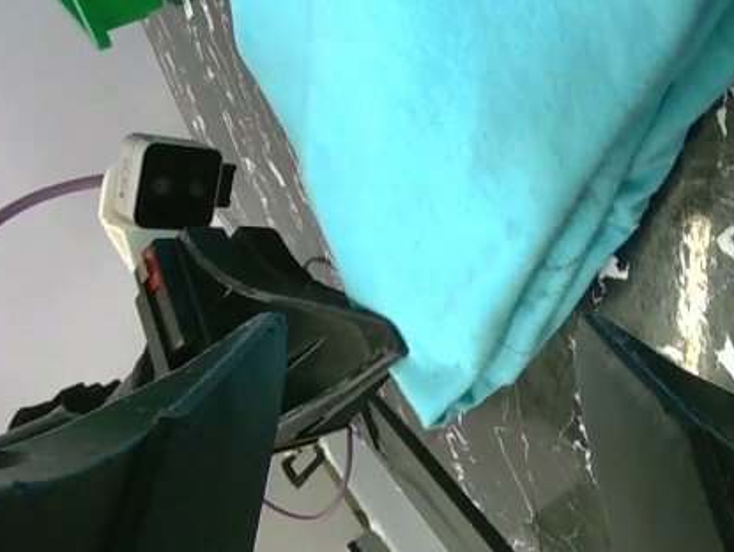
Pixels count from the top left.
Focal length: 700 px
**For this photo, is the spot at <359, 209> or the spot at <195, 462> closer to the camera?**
spot at <195, 462>

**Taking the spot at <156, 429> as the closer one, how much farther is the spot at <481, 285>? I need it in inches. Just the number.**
3.7

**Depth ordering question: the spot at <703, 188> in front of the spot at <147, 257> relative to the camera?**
Yes.

